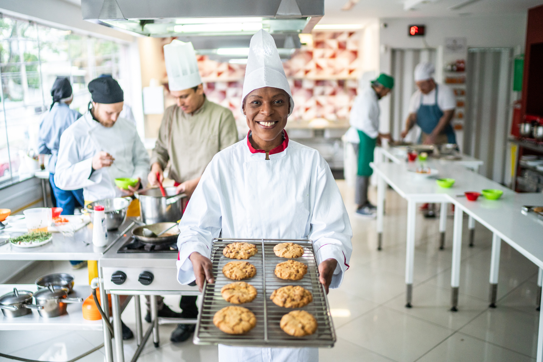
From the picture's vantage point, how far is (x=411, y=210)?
3104 mm

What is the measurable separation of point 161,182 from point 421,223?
3.57 m

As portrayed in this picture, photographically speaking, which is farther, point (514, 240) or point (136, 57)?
point (136, 57)

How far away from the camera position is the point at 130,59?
21.8 ft

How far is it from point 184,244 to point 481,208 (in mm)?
2145

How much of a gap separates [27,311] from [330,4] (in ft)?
14.7

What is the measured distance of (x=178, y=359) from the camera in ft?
8.33

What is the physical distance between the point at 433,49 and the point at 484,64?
2.99 ft

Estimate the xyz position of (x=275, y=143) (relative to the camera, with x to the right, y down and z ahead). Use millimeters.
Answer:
(14, -138, 1555)

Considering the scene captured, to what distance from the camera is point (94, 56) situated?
5.75 metres

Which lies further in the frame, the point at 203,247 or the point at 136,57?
the point at 136,57

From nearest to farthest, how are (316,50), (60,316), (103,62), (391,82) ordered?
(60,316)
(391,82)
(103,62)
(316,50)

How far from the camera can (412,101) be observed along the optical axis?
5.51 meters

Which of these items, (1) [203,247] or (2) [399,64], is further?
(2) [399,64]

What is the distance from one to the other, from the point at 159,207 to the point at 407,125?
4.25 m

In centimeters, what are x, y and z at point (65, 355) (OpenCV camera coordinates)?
(-126, 106, 257)

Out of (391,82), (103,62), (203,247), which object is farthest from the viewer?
(103,62)

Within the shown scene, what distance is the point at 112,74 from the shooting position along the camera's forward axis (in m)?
6.36

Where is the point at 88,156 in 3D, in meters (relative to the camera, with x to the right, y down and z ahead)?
(-1.16, -0.15, 2.66)

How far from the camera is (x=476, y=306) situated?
3100mm

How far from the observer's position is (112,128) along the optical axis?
8.92 feet

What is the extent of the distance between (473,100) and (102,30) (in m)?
5.63

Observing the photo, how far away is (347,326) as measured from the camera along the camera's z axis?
9.36 feet
